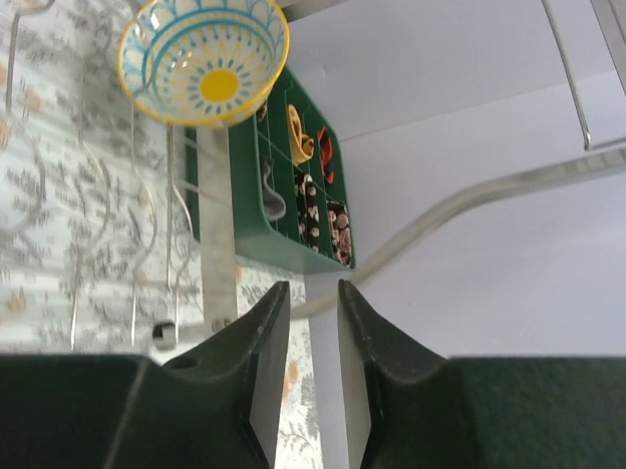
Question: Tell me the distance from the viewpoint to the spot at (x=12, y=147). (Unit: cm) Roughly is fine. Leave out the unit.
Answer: 23

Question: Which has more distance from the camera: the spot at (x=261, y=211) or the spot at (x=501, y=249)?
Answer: spot at (x=501, y=249)

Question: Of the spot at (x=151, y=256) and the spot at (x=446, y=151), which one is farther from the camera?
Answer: spot at (x=446, y=151)

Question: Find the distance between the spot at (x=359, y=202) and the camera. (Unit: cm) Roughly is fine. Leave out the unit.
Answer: 67

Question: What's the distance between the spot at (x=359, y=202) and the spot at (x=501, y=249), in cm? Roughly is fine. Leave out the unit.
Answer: 23

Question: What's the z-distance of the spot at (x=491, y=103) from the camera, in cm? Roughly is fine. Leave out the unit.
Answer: 62

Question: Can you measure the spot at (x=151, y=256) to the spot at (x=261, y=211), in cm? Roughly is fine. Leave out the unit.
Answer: 10

